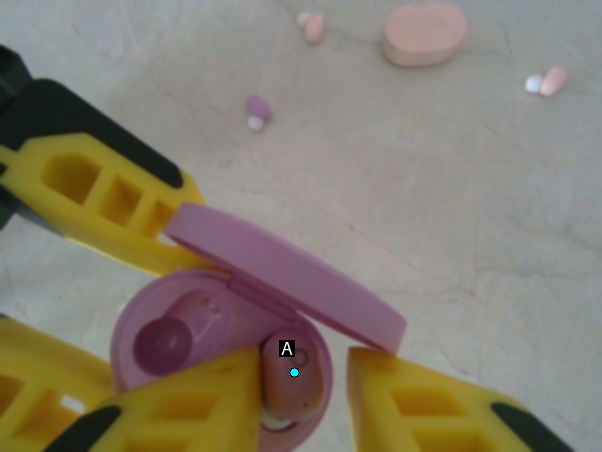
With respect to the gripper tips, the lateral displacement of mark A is 2mm to the left.
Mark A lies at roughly 90mm from the camera.
